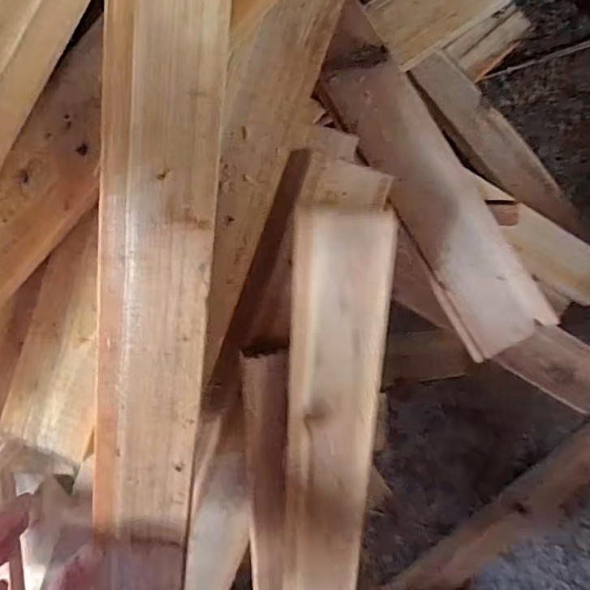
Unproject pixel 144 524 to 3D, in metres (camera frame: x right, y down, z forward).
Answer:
(-0.096, 0.147, 0.332)

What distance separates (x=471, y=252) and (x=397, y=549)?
45.2 centimetres

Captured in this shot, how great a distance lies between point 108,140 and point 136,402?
15.3 cm

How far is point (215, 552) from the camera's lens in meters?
0.481

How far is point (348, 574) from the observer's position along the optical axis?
0.433m

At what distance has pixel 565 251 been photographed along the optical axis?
1.787ft

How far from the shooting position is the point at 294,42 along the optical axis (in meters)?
0.298

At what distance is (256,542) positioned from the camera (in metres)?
0.465

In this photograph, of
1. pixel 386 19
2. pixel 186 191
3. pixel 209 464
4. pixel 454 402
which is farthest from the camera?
pixel 454 402

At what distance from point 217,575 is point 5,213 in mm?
391

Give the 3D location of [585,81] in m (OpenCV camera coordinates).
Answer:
(0.390, -0.287, 0.651)

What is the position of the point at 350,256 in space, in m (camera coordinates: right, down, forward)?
(0.036, -0.025, 0.317)

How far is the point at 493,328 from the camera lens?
354 mm

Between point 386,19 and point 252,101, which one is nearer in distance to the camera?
point 252,101

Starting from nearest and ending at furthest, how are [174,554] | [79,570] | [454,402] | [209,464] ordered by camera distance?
[79,570], [174,554], [209,464], [454,402]

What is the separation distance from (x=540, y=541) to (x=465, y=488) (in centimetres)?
11.2

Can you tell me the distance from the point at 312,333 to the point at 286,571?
0.227 metres

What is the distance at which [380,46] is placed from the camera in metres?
0.359

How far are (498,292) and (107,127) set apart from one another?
27.3 centimetres

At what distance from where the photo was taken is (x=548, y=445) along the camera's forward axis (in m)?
0.650

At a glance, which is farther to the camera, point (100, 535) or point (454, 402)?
point (454, 402)

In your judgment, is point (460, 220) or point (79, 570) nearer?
point (79, 570)

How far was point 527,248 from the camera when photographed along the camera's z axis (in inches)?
21.58
